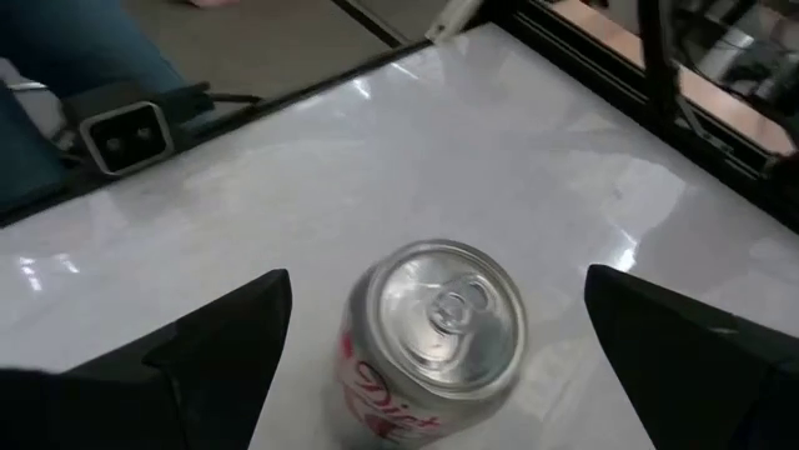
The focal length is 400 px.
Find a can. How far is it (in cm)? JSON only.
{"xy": [433, 324], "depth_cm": 12.5}
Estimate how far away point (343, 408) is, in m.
0.219
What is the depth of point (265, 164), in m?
0.302
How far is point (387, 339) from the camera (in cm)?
12.0
